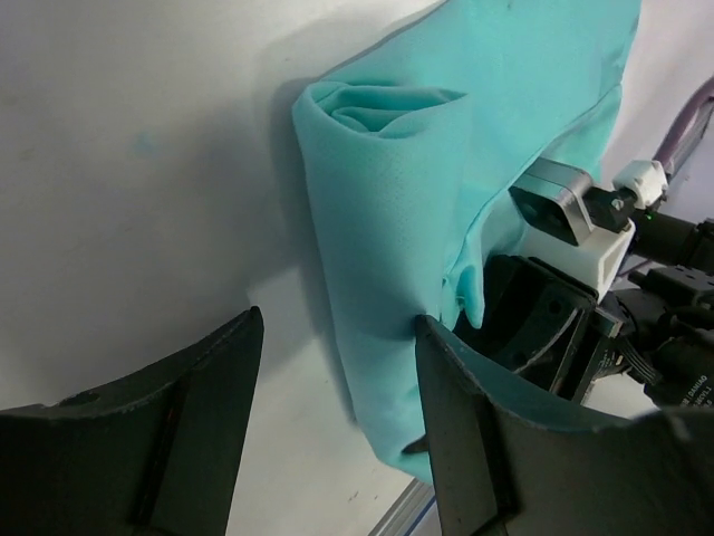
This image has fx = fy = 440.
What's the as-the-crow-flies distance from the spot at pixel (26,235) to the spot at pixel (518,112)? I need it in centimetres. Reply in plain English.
Straight-line distance, the spot at pixel (26,235) to the spot at pixel (518,112): 18.6 cm.

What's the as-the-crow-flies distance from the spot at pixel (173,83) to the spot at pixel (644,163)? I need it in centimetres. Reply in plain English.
Straight-line distance, the spot at pixel (173,83) to the spot at pixel (644,163): 22.9 cm.

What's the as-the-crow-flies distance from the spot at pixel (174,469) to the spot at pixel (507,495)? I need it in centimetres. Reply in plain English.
Straight-line distance, the spot at pixel (174,469) to the spot at pixel (507,495): 5.9 cm.

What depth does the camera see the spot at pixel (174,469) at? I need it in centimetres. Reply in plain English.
Along the camera's viewing axis, the spot at pixel (174,469) is 8.1 cm out.

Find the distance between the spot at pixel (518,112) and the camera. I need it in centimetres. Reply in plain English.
The depth of the spot at pixel (518,112) is 19.3 cm.

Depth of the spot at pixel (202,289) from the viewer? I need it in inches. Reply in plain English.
The estimated depth of the spot at pixel (202,289) from the camera is 5.4 in.

